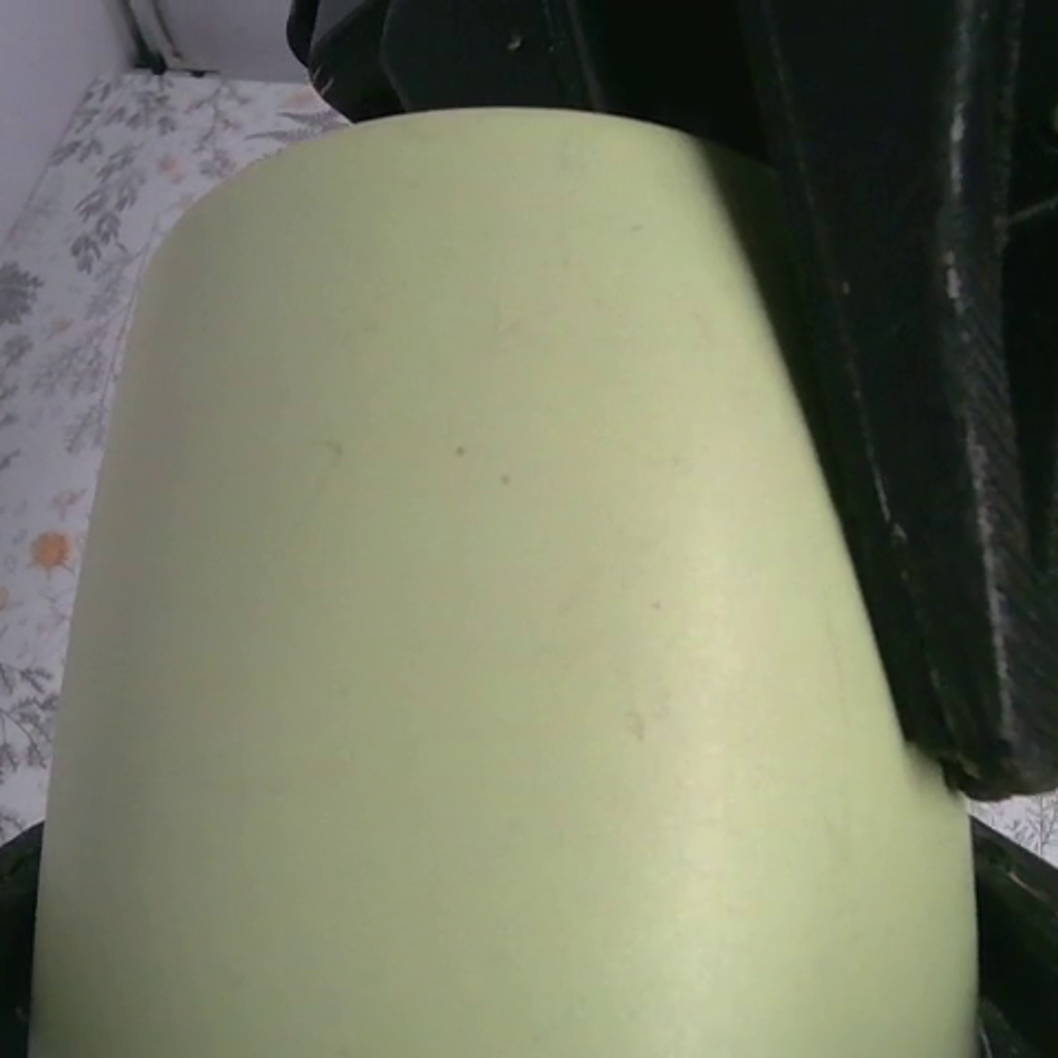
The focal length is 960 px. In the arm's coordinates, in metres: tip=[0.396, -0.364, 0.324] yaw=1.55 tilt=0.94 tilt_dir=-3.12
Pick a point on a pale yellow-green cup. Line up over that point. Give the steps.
Pale yellow-green cup: pixel (494, 620)
Going straight down, the gripper lands at: (502, 871)
Offset right in the picture ≈ 0.003 m
Offset up in the picture ≈ 0.009 m
Picture right, in the arm's axes = (cos(yaw), sin(yaw)) = (cos(1.55), sin(1.55)) = (0.021, 1.000)
Picture up, in the arm's axes = (-sin(yaw), cos(yaw)) = (-1.000, 0.021)
Move = offset right × picture right + offset up × picture up = 0.003 × (0.021, 1.000) + 0.009 × (-1.000, 0.021) = (-0.009, 0.003) m
New position = tip + move = (0.396, -0.364) + (-0.009, 0.003) = (0.387, -0.361) m
Distance to move = √((-0.009)² + 0.003²) = 0.009 m
Lined up before moving (within 0.02 m)? 0.009 < 0.02, so yes
